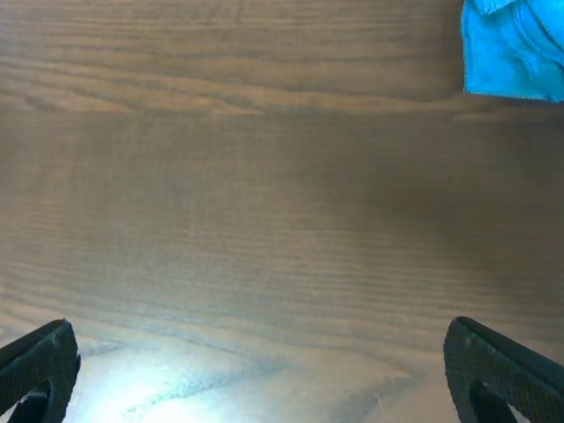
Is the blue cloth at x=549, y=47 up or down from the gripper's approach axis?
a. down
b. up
b
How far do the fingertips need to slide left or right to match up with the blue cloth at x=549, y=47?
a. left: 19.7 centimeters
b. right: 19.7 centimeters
b
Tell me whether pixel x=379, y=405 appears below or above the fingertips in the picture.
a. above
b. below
b
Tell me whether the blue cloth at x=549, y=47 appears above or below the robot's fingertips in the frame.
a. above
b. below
a
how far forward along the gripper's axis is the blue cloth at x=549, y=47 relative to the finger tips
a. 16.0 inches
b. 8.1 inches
b
